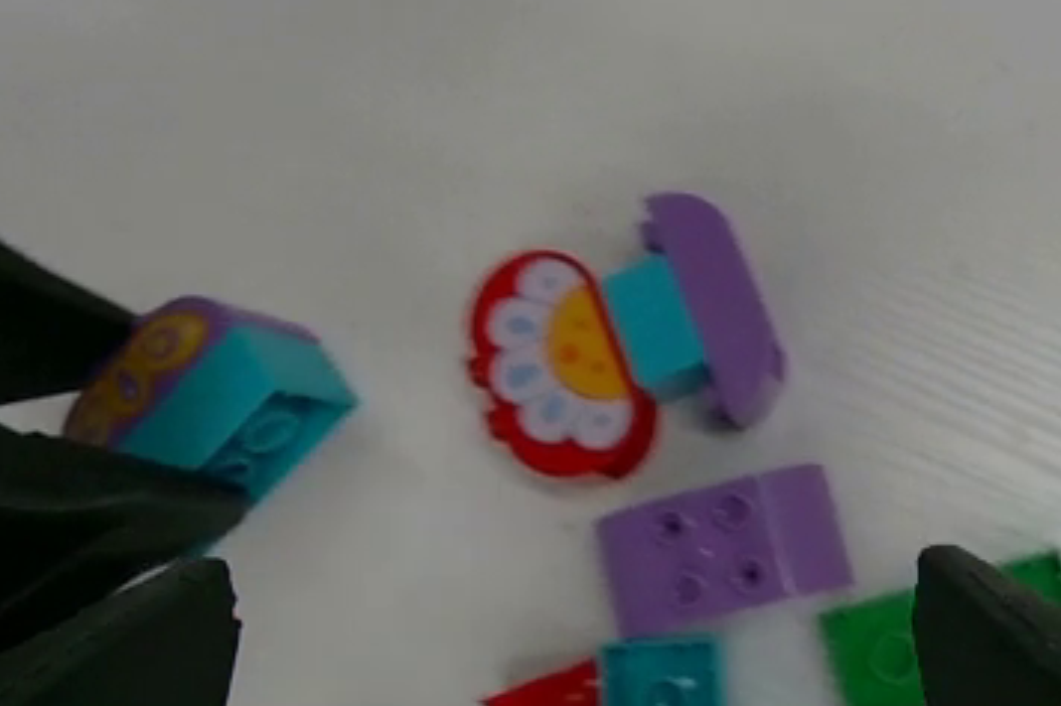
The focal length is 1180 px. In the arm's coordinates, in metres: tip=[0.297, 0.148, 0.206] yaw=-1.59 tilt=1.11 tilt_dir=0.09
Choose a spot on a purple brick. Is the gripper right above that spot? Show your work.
Purple brick: pixel (689, 558)
Spot straight below the gripper: (745, 636)
Gap right in the picture ≈ -0.008 m
Gap up in the picture ≈ 0.017 m
Picture right, in the arm's axes = (cos(yaw), sin(yaw)) = (cos(-1.59), sin(-1.59)) = (-0.019, -1.000)
Picture up, in the arm's axes = (-sin(yaw), cos(yaw)) = (1.000, -0.019)
Move = gap right × picture right + gap up × picture up = -0.008 × (-0.019, -1.000) + 0.017 × (1.000, -0.019) = (0.017, 0.008) m
New position = tip + move = (0.297, 0.148) + (0.017, 0.008) = (0.314, 0.156) m
Distance to move = √(0.017² + 0.008²) = 0.019 m
Lined up (within 0.02 m)? 0.019 < 0.02, so yes
